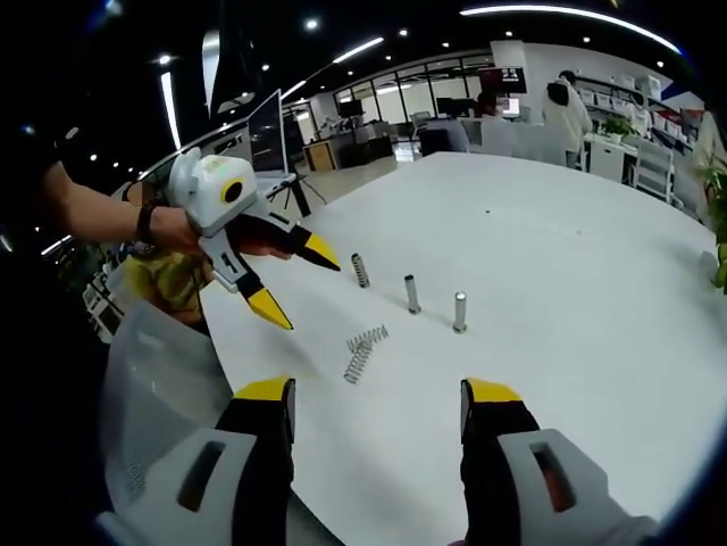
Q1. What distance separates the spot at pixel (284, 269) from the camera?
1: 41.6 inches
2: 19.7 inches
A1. 2

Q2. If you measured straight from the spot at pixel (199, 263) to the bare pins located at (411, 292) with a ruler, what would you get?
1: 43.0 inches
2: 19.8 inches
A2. 1

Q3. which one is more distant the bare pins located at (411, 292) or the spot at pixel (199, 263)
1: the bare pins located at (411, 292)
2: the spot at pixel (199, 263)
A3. 2

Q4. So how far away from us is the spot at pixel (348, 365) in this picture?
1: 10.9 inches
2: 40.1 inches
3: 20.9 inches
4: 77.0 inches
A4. 1

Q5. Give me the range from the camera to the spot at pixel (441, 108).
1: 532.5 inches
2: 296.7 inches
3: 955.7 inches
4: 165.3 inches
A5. 4

